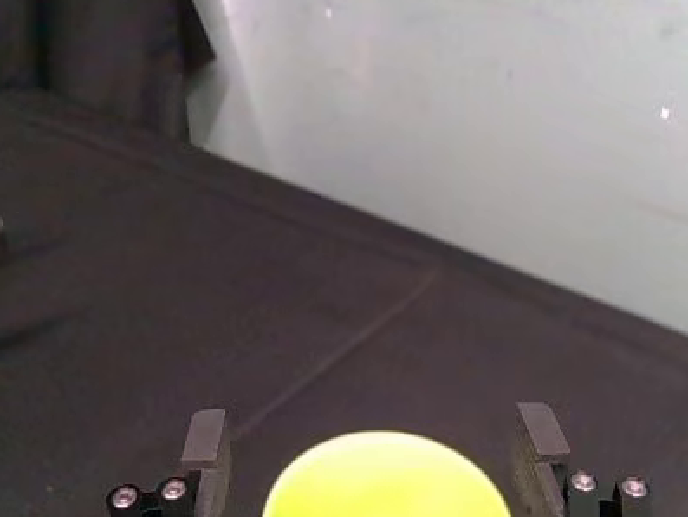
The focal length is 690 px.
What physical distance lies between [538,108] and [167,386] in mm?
494

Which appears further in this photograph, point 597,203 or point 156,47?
point 156,47

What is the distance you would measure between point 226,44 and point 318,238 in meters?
0.571

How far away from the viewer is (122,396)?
1.120 ft

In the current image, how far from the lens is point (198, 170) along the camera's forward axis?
587 mm

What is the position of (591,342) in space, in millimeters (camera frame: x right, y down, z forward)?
(141, 48, 391)

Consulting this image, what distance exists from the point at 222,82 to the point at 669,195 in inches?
24.69

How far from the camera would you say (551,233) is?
2.402 ft

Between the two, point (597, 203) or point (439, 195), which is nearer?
point (597, 203)

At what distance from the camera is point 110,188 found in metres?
0.552

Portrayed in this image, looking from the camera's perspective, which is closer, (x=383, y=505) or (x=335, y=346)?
(x=383, y=505)

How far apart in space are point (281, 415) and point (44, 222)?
0.893 feet

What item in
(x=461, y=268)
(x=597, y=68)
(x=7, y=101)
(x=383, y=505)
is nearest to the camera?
(x=383, y=505)

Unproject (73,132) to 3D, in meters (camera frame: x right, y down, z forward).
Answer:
(-0.262, -0.122, 0.658)

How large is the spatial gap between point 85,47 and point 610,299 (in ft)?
2.176

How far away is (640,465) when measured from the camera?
0.311m

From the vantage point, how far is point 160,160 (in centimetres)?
60.4

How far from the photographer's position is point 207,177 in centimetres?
57.3

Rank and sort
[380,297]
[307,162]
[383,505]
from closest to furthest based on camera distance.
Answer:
[383,505]
[380,297]
[307,162]

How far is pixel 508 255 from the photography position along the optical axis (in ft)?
2.564

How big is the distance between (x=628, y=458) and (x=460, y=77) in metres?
0.509

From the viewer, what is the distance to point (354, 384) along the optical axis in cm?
35.5

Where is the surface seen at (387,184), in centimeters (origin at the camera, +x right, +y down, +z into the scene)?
(5.3, -9.2, 86.1)
